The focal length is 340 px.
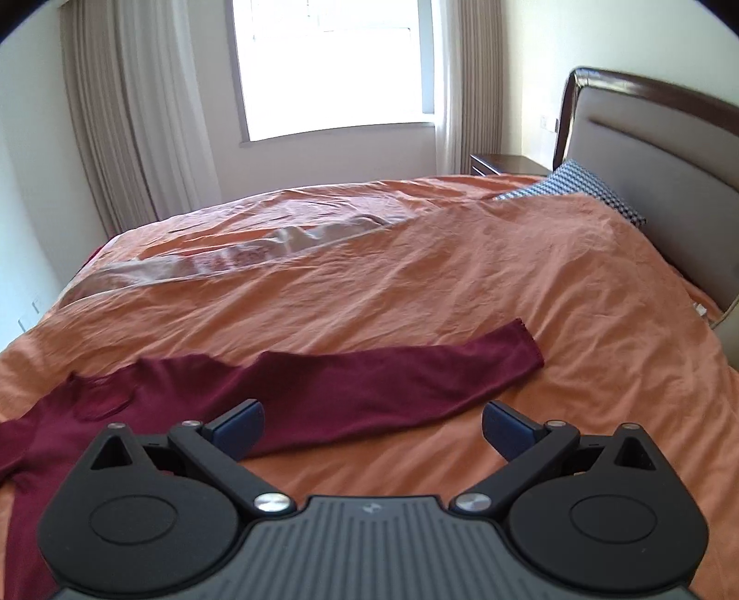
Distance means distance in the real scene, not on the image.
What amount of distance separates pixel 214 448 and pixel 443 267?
20.70 inches

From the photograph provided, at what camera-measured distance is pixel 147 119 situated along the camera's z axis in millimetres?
1899

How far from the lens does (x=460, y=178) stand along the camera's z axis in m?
1.35

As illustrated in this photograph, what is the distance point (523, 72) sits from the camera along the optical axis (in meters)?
1.75

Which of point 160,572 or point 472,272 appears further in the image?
point 472,272

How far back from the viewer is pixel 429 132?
2.39 metres

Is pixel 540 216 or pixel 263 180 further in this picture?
pixel 263 180

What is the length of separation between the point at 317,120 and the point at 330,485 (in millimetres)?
2578

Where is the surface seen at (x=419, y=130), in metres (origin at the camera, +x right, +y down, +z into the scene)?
(0.373, -1.295, 2.378)

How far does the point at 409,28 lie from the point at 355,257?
8.413 feet

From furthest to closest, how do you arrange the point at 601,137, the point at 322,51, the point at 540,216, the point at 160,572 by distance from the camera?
the point at 322,51, the point at 601,137, the point at 540,216, the point at 160,572

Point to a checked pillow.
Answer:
[573, 187]

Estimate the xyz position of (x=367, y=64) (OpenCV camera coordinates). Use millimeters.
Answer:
(-21, -1805, 2179)

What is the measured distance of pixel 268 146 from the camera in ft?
7.54

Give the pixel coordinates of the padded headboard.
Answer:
(656, 152)

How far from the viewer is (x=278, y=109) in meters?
2.22

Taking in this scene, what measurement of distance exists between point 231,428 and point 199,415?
1.133 ft

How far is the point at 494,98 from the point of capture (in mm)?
2080

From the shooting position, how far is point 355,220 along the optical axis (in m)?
0.79
